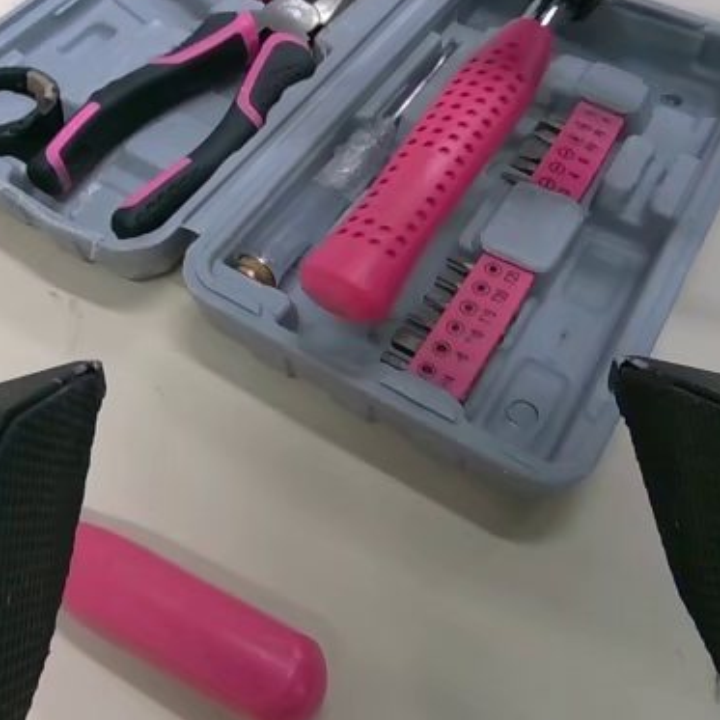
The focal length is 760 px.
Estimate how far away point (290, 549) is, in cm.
18.7
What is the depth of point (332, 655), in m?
0.174
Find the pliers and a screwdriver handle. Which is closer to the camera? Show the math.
Pliers: at (267, 43), depth ≈ 27.1 cm
Screwdriver handle: at (356, 271), depth ≈ 18.9 cm
Comparison: 18.9 < 27.1
Closer: screwdriver handle
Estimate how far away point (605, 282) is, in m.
0.226
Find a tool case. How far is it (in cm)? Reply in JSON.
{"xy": [686, 78], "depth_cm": 27.6}
